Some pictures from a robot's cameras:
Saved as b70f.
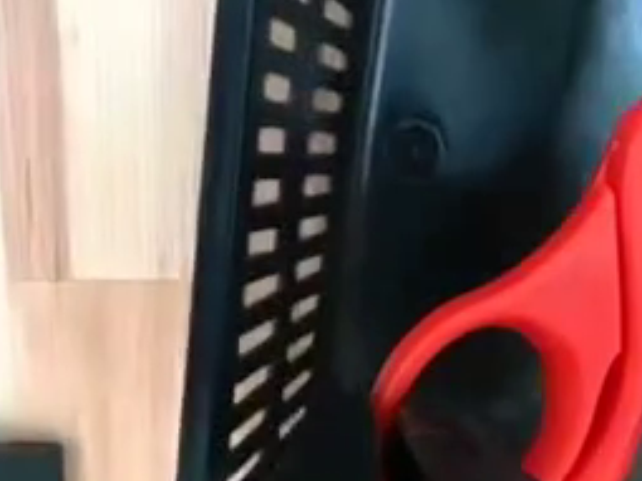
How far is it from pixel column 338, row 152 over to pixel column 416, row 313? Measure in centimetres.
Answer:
3.3
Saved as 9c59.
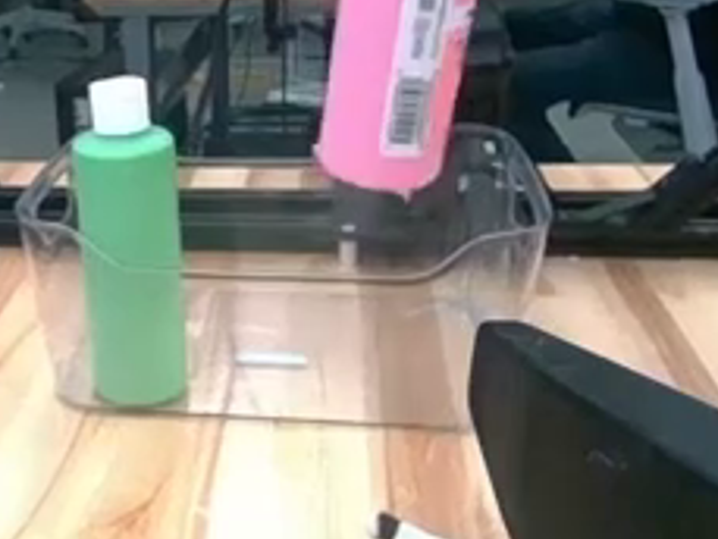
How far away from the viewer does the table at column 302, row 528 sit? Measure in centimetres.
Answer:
44.1
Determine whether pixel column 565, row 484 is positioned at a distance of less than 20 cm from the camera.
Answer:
Yes.
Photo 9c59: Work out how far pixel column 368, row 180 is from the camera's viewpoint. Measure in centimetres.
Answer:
41.7
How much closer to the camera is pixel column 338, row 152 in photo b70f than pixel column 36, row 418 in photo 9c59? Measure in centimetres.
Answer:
36.1
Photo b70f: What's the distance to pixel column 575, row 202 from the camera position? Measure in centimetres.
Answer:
14.4
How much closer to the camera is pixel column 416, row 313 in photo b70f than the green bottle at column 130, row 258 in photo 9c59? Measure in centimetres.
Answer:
32.3
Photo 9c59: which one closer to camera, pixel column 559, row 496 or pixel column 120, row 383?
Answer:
pixel column 559, row 496
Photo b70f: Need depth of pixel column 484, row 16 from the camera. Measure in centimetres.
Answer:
14.2
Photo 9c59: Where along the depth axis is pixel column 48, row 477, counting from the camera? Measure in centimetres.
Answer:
45.9
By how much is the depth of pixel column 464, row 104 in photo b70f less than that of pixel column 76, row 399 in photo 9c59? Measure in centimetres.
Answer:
37.3
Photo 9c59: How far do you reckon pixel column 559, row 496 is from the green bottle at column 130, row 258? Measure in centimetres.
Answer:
39.6
